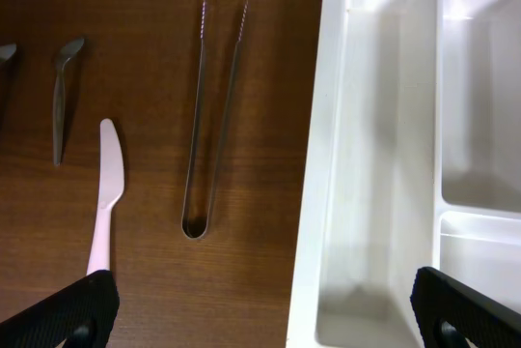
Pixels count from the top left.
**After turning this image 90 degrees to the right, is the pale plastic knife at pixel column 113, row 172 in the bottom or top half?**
top

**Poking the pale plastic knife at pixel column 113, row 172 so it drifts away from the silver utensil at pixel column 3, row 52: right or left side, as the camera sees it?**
left

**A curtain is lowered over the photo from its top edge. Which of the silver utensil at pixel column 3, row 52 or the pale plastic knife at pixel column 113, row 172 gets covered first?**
the silver utensil

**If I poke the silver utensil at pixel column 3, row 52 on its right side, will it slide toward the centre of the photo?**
no

